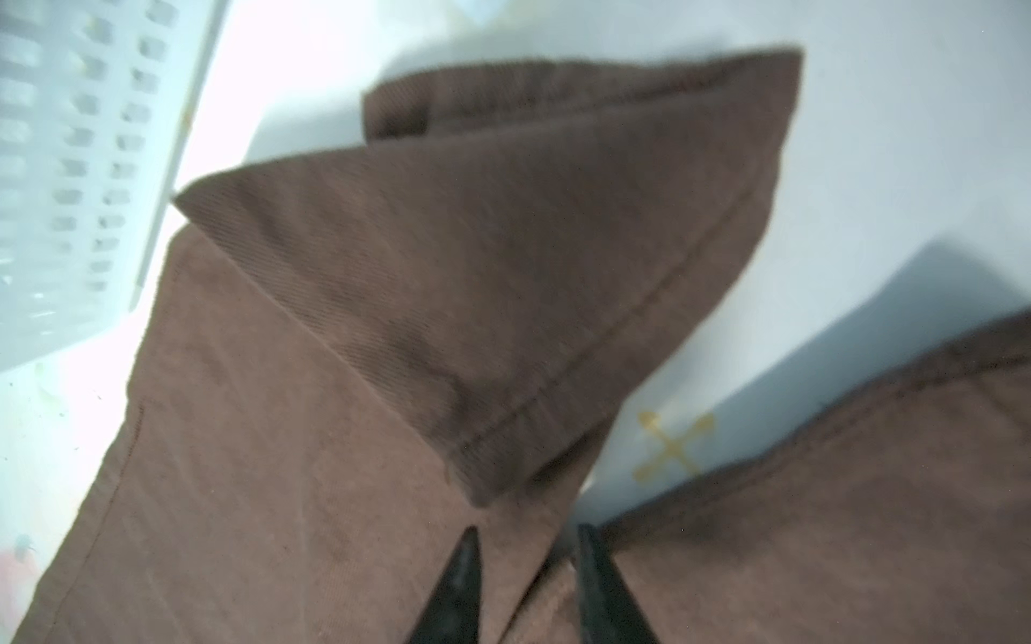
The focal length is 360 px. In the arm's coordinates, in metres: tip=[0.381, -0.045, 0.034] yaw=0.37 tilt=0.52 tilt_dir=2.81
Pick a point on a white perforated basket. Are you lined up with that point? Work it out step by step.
White perforated basket: at (102, 63)
Going straight down, the gripper lands at: (532, 520)
Offset right in the picture ≈ -0.121 m
Offset up in the picture ≈ 0.121 m
Picture right, in the arm's axes = (cos(yaw), sin(yaw)) = (cos(0.37), sin(0.37)) = (0.932, 0.362)
Picture up, in the arm's axes = (-sin(yaw), cos(yaw)) = (-0.362, 0.932)
Move = offset right × picture right + offset up × picture up = -0.121 × (0.932, 0.362) + 0.121 × (-0.362, 0.932) = (-0.157, 0.069) m
Target = tip + move = (0.381, -0.045) + (-0.157, 0.069) = (0.224, 0.024) m
Distance to move = √((-0.157)² + 0.069²) = 0.171 m
Lined up (within 0.02 m)? 0.171 ≥ 0.02, so no
